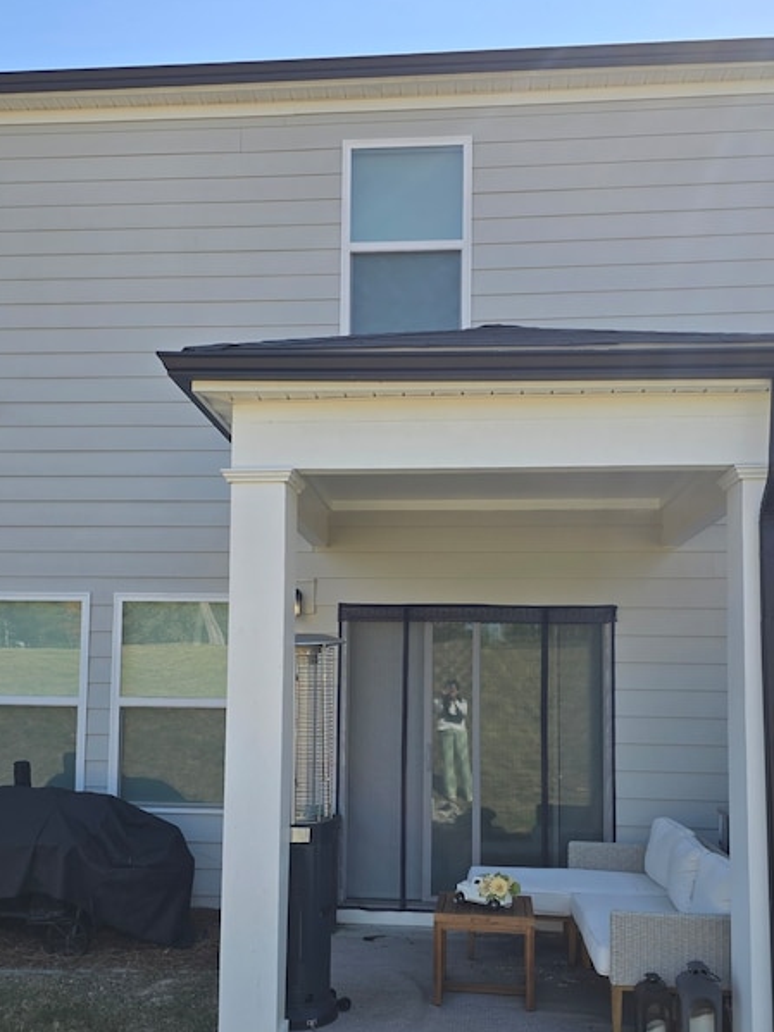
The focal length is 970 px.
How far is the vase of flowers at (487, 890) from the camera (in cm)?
497.3
